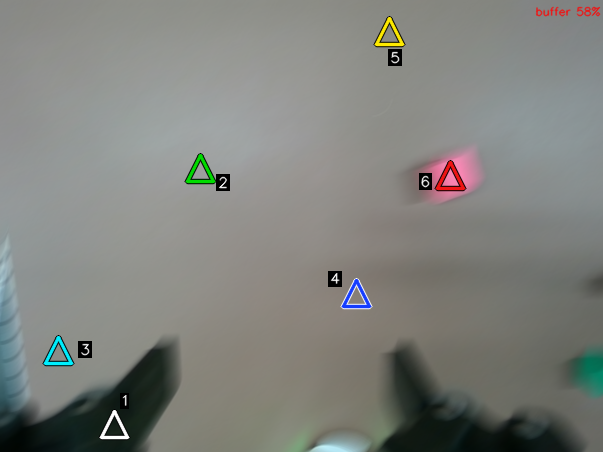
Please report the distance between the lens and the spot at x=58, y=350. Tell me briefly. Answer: Looks like 0.730 meters.
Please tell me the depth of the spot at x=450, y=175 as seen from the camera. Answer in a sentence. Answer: That's 0.576 meters.
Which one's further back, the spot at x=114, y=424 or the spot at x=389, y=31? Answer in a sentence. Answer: That's the spot at x=389, y=31.
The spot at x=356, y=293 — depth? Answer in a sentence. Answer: I'd estimate 0.677 meters.
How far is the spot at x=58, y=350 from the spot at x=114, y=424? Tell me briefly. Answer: Around 0.798 meters, point to point.
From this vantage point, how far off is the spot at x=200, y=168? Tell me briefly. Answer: Depth: 0.655 meters.
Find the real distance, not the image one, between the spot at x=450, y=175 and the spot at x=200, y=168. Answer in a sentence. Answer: It's about 0.427 meters.
